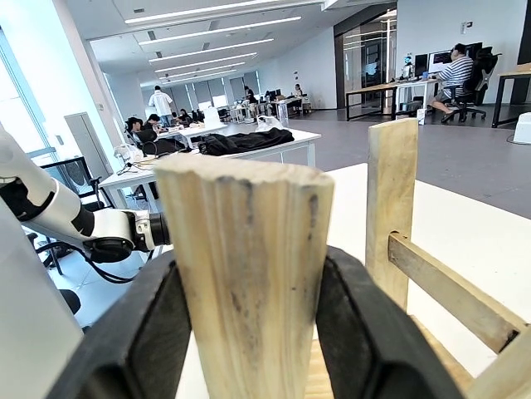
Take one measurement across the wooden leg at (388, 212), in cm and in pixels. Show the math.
Physical size ≈ 3.6 cm
Endpoints: (367, 212), (411, 213)
Size in the image = √((411 − 367)² + (213 − 212)²) = 44 px
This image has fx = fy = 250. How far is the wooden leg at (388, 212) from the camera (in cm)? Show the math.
Distance from the camera = focal length × physical size ÷ size in the image = 250 × 3.6 ÷ 44 = 20.5 cm
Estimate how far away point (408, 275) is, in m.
0.20
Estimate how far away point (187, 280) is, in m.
0.07
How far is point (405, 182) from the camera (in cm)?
19.9
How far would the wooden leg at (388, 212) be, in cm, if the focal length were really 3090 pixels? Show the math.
Distance from the camera = focal length × physical size ÷ size in the image = 3090 × 3.6 ÷ 44 = 252.8 cm
